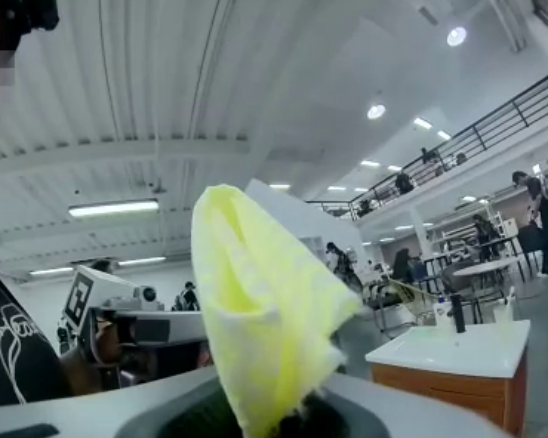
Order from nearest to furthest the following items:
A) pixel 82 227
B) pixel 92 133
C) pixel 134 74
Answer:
pixel 134 74 < pixel 92 133 < pixel 82 227

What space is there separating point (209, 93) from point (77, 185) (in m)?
2.131

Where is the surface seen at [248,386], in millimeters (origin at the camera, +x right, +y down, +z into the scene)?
(-9, 60, 67)

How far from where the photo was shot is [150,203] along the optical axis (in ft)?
8.919

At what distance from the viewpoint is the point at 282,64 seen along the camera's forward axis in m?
1.775

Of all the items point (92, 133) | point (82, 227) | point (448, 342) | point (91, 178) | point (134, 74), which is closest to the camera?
point (448, 342)

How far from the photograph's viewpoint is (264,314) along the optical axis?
73 millimetres

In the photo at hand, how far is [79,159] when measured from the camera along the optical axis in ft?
5.929

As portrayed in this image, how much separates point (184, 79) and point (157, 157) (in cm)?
88.1

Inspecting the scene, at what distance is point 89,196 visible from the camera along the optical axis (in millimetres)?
2632

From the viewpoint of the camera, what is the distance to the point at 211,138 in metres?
2.428

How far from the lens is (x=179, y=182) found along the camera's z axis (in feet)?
9.891

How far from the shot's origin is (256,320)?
72 millimetres

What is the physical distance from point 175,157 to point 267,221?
8.306 feet

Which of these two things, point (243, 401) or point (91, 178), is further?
point (91, 178)

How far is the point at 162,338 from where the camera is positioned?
15.5cm

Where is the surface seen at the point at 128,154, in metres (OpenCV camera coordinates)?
(-1.493, -0.709, 2.051)

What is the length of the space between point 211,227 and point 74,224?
14.587 ft

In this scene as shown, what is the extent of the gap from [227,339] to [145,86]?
7.195 feet

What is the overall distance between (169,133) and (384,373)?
2.617 metres

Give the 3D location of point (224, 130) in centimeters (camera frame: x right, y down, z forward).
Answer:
(-53.2, -97.5, 237.6)

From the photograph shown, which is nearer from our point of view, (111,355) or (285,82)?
(111,355)

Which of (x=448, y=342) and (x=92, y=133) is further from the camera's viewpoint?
(x=92, y=133)
